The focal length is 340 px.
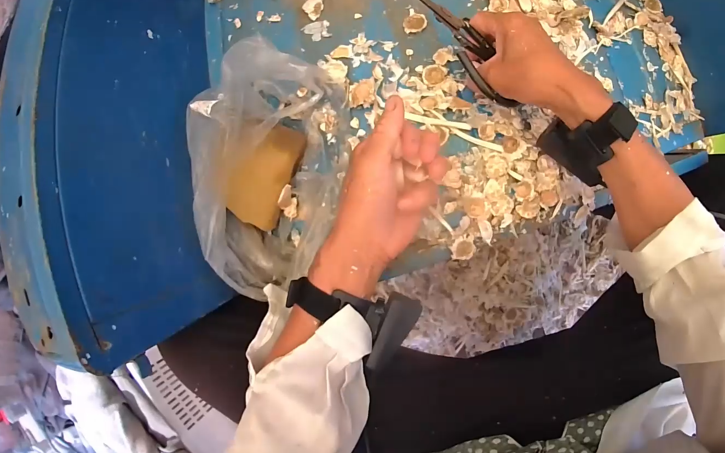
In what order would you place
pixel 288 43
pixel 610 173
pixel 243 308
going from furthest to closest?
pixel 288 43 → pixel 243 308 → pixel 610 173

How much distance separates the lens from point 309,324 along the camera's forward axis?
0.248 meters

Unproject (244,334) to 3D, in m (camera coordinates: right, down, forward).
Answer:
(-0.100, 0.090, 0.258)

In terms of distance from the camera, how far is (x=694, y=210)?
0.455 ft

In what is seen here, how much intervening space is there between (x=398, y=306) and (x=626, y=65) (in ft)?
1.252

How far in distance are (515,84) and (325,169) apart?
194 millimetres

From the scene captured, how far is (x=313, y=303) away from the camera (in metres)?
0.248

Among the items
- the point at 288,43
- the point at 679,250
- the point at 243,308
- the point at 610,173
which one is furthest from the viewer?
the point at 288,43

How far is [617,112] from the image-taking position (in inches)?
7.08

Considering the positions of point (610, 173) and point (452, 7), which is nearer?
point (610, 173)

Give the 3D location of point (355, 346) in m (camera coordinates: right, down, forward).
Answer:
(-0.008, 0.091, 0.245)

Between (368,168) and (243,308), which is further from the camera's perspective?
(243,308)

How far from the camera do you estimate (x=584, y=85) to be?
0.192 metres

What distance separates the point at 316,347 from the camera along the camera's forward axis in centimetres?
23.7

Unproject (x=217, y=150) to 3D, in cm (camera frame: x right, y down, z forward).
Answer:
(-12.4, -6.0, 26.1)

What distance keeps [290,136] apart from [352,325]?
188 mm

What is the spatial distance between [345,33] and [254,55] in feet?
0.425

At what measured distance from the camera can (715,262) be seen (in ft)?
0.453

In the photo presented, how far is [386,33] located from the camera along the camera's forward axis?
31.7cm

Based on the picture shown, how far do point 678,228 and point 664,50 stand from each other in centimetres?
29.5

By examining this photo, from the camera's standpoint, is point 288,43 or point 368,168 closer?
point 368,168

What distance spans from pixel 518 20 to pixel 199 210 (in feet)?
0.994

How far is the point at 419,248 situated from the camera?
0.327 meters
